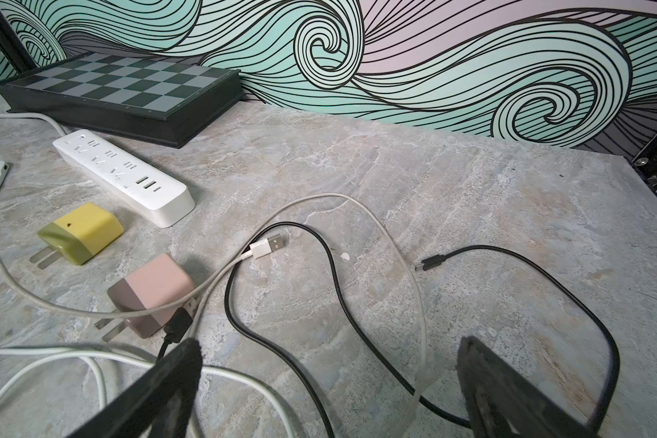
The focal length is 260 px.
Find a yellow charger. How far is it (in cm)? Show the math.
Pixel: (80, 231)
Endpoints: (59, 218), (87, 261)
Size in the image = √((87 − 59)² + (261 − 218)²) = 51 px
Real size ≈ 4.6 cm
Distance from the camera = focal length × real size / size in the image = 260 × 4.6 / 51 = 23.5 cm
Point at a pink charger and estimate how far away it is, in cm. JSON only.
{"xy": [152, 291], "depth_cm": 18.9}
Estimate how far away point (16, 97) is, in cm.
40.7
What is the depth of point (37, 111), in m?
0.41
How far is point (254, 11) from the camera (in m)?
0.41
